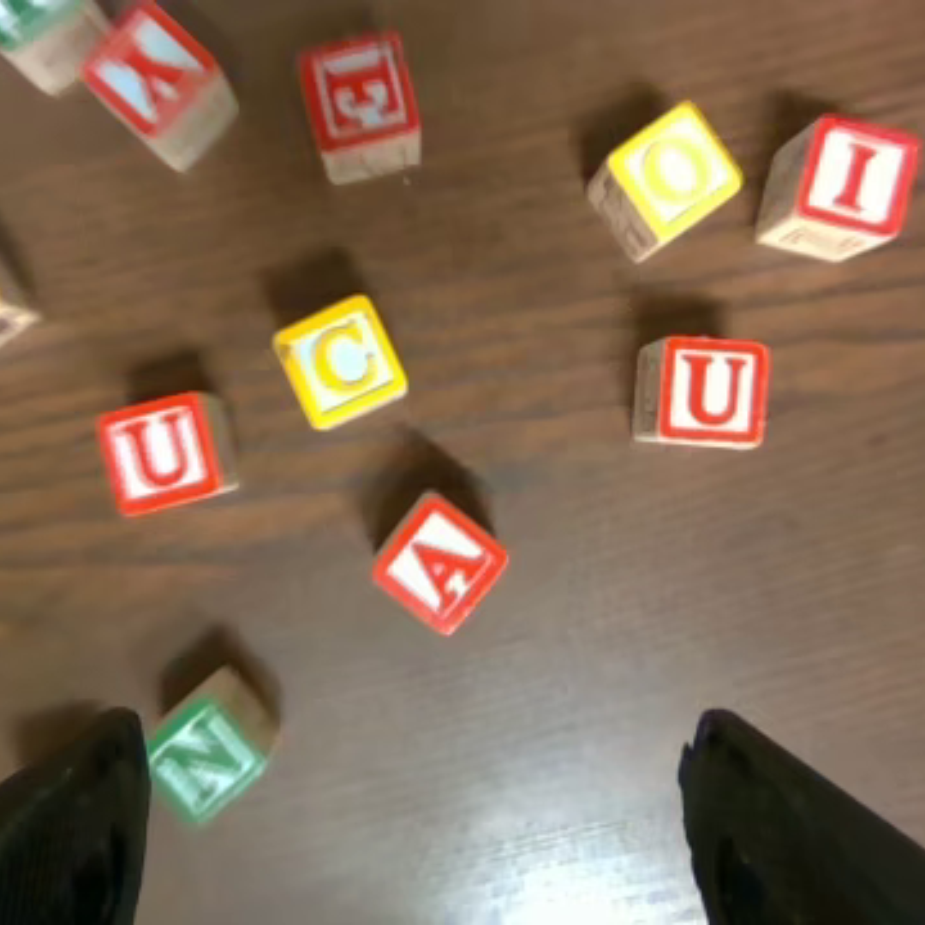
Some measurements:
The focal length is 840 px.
Q: To reach the green block at (206, 759), which way would the yellow block at (674, 168) need to slide across the image, right or left?
A: left
Q: Can you tell me whether the yellow-faced cube at (337, 355) is within 20 cm of the gripper's fingertips in a straight line? Reply YES or NO.
A: YES
Q: To reach the yellow block at (674, 168), which vertical direction in the picture must the green block at (206, 759) travel?
A: up
